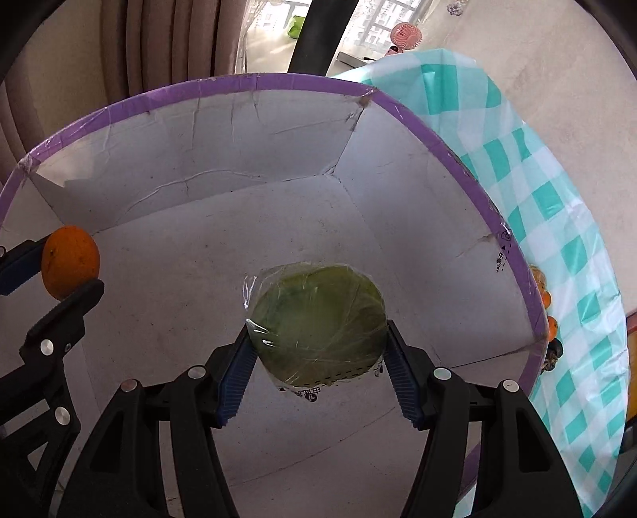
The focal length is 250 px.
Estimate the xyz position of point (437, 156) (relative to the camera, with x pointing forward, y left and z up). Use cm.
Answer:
(16.3, -9.2, 8.5)

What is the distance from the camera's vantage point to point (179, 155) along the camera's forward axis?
0.162 meters

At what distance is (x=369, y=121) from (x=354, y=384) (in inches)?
8.95

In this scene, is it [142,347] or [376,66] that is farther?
[376,66]

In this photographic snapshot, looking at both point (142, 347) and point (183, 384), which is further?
point (142, 347)

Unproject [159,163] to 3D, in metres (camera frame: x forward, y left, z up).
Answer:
(0.156, 0.130, 0.082)

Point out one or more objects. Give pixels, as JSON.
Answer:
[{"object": "teal-and-white checked cloth", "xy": [565, 207]}]

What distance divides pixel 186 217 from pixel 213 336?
11.2 cm

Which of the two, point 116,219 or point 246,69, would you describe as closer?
point 116,219

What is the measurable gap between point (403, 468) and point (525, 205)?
42.5cm

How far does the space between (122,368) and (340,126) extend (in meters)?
0.281

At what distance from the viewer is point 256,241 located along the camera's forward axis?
0.687 ft

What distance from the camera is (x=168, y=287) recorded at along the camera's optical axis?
17.1 centimetres

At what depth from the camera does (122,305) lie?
151 mm

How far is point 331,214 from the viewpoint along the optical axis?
24.4cm

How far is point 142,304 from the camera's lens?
6.19 inches

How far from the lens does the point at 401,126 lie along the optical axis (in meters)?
0.175

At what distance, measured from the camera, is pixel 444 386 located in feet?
0.216
